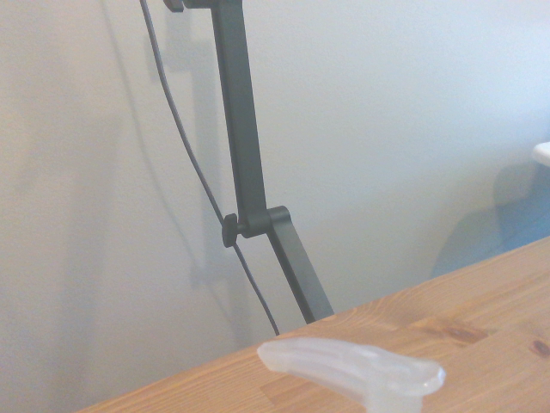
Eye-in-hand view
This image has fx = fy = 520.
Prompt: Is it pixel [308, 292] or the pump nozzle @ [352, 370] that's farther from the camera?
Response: Pixel [308, 292].

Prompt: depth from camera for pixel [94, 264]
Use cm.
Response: 64.2 centimetres.

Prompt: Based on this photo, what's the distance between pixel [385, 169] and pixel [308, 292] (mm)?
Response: 368 millimetres.

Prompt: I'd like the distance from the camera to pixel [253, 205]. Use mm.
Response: 540 millimetres.

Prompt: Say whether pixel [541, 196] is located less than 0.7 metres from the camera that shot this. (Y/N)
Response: N.

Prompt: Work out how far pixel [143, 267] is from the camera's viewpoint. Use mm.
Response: 677 millimetres.

